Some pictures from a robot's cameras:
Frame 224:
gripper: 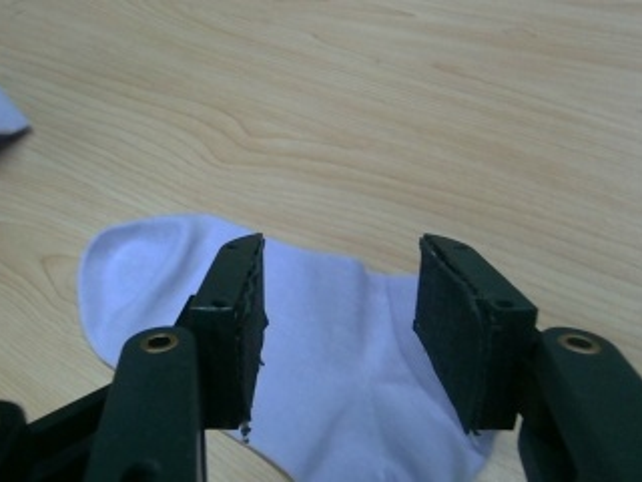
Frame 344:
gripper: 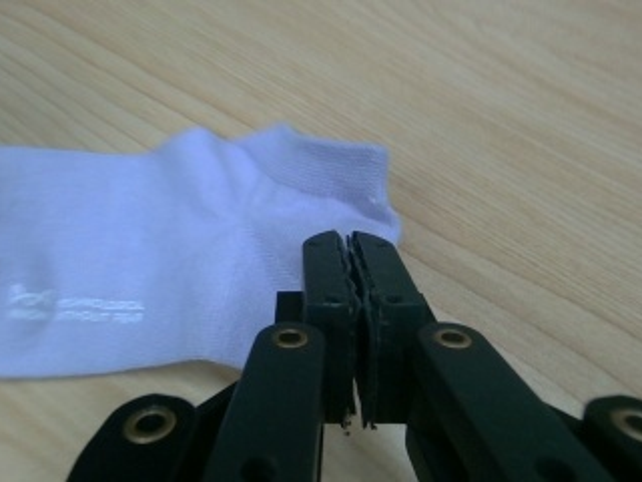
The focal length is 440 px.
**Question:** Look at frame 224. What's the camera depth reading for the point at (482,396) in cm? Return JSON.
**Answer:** {"estimate_cm": 7.4}

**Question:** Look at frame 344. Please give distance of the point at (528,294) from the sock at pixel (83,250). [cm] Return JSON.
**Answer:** {"estimate_cm": 12.9}

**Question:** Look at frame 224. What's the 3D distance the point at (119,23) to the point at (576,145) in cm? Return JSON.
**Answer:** {"estimate_cm": 33.6}

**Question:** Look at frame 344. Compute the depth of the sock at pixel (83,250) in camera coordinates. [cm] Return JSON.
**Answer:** {"estimate_cm": 12.3}

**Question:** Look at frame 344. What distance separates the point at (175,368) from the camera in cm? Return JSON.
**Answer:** {"estimate_cm": 10.3}

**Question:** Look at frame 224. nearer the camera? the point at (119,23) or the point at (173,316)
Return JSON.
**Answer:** {"estimate": "point at (173,316)"}

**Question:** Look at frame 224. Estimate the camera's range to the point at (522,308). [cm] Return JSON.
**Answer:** {"estimate_cm": 7.1}

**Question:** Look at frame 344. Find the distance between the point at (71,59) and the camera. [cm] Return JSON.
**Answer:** {"estimate_cm": 19.0}

